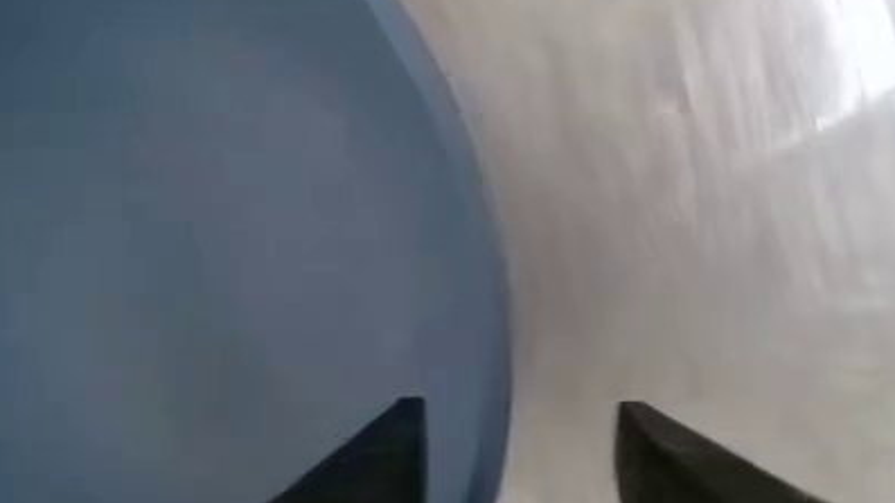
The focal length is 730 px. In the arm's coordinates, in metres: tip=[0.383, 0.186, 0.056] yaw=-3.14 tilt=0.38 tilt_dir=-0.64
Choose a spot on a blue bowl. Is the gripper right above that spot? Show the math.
Blue bowl: at (113, 256)
Where the gripper would land: (572, 361)
Error right in the picture: about -0.103 m
Error up in the picture: about 0.021 m
Picture right, in the arm's axes = (cos(yaw), sin(yaw)) = (cos(-3.14), sin(-3.14)) = (-1.000, -0.002)
Picture up, in the arm's axes = (-sin(yaw), cos(yaw)) = (0.002, -1.000)
Move = error right * picture right + error up * picture up = -0.103 * (-1.000, -0.002) + 0.021 * (0.002, -1.000) = (0.103, -0.021) m
Target = tip + move = (0.383, 0.186) + (0.103, -0.021) = (0.486, 0.165) m
Length of the move = sqrt(0.103^2 + (-0.021)^2) = 0.105 m
Lined up (within 0.02 m)? 0.105 >= 0.02, so no
